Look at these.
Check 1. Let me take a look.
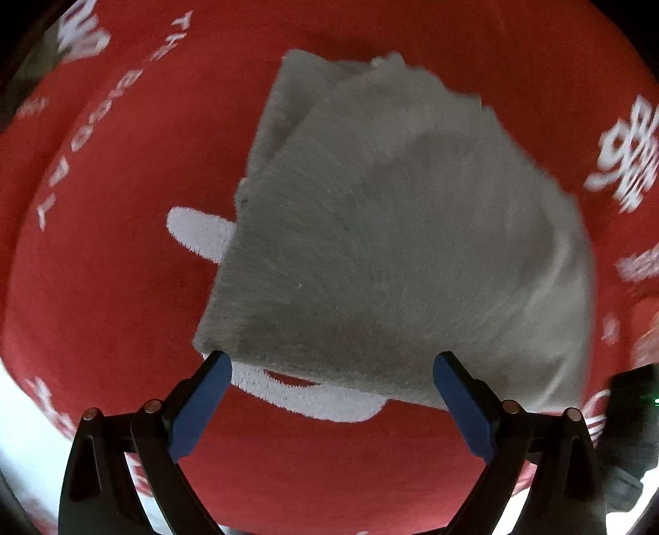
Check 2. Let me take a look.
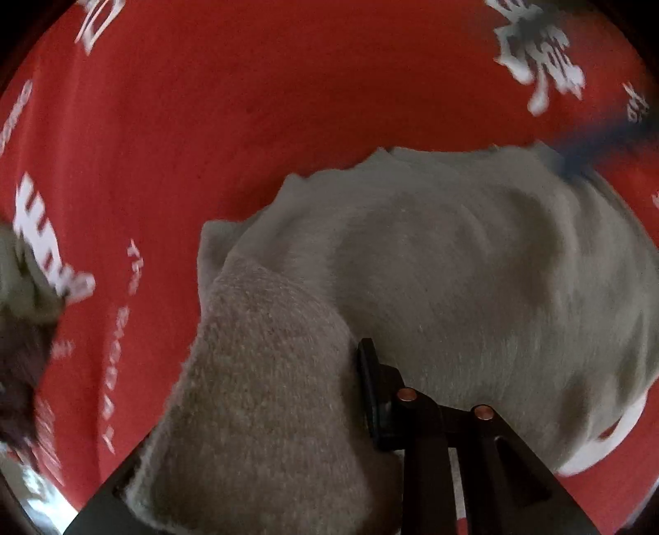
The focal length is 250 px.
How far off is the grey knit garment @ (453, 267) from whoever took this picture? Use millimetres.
145
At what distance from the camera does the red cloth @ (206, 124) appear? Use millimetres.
178
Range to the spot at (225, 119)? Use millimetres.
178
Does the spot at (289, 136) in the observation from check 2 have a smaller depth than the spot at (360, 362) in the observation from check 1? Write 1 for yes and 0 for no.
0
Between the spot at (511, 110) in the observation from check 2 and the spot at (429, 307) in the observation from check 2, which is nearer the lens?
spot at (429, 307) in the observation from check 2
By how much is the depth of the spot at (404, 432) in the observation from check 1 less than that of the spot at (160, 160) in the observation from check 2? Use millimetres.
47
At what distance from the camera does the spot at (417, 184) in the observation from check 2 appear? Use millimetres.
184
